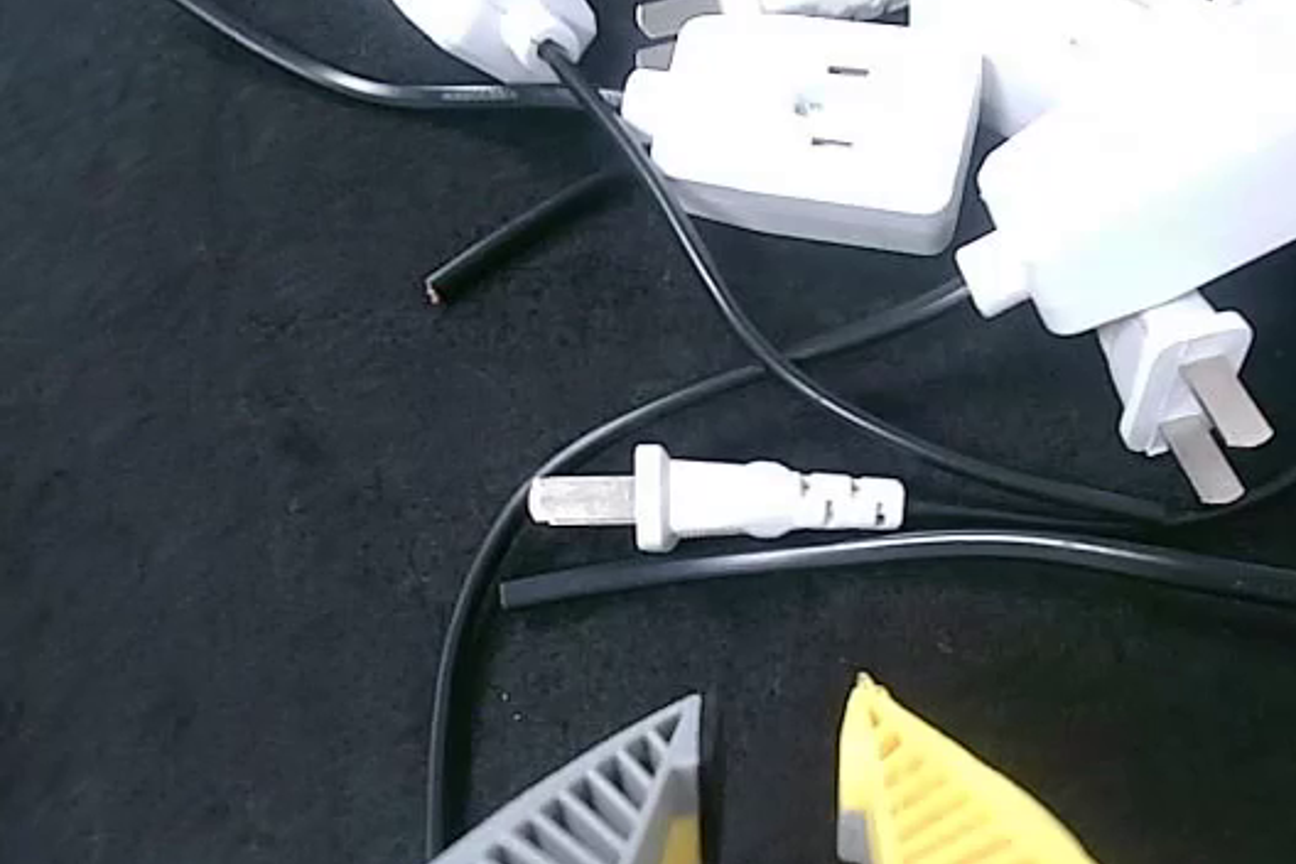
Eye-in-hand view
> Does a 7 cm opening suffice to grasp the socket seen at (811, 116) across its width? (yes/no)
yes
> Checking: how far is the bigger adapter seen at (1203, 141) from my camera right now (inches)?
5.5 in
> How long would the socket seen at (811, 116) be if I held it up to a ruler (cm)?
5.6 cm
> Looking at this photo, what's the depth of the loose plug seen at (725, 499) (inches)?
6.4 in
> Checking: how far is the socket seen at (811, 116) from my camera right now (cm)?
17.4 cm
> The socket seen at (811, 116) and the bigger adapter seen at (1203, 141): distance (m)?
0.060 m
